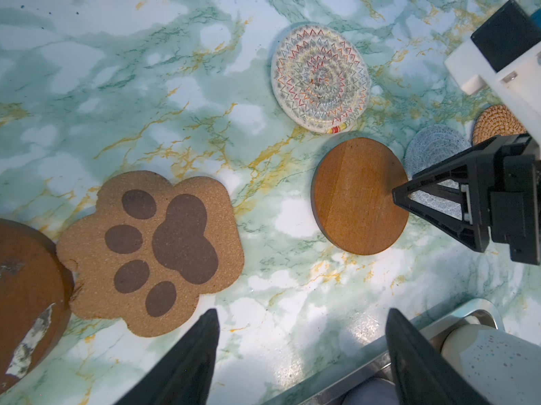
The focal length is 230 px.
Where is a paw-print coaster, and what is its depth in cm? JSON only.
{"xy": [154, 251], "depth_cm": 18.0}
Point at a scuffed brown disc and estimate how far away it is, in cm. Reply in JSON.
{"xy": [360, 220], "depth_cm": 22.6}
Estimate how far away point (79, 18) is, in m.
0.18
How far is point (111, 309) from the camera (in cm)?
17.0
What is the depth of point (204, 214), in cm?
19.1
